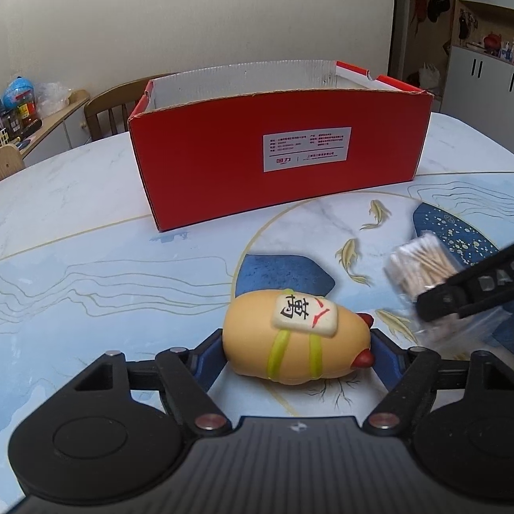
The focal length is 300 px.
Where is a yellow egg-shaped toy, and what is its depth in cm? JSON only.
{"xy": [291, 338], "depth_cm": 12.4}
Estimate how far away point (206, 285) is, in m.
0.206
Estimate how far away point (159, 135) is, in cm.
18.5
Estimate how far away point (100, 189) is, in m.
0.307
